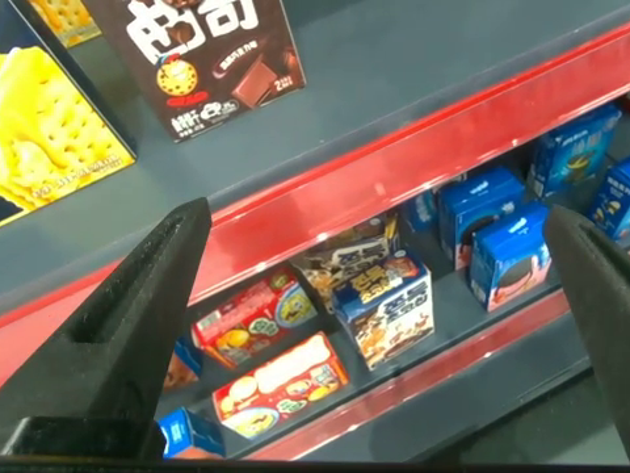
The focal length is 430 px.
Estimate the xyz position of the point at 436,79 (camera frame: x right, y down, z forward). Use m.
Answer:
(0.072, -0.092, 0.248)

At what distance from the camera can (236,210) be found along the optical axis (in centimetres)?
23.5

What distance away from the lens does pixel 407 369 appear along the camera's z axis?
55.6 centimetres

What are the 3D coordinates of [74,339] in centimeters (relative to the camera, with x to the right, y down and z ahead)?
(-4.5, 1.9, 8.2)

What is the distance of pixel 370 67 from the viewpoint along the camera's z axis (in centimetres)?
26.9

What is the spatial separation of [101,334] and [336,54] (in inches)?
9.80

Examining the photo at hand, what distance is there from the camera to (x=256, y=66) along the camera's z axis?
0.819 ft

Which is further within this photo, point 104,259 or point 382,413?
point 382,413

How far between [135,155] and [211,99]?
0.060 metres

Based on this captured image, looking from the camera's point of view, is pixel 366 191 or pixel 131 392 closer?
pixel 131 392

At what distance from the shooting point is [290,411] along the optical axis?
1.766 feet

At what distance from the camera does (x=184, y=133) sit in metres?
0.263

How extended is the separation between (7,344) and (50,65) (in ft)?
0.482

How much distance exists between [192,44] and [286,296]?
400 mm

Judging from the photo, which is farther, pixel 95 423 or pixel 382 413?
pixel 382 413

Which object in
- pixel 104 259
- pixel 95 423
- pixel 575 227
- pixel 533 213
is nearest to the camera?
pixel 95 423

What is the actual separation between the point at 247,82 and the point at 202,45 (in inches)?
1.29

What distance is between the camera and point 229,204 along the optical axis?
0.238 metres

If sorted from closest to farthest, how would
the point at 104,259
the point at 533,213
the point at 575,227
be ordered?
the point at 575,227, the point at 104,259, the point at 533,213

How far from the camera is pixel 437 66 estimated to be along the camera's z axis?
0.255 metres

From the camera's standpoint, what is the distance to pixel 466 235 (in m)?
0.559

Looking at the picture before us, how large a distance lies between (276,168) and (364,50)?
110 mm

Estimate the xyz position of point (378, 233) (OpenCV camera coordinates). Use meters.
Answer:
(0.078, -0.004, 0.515)
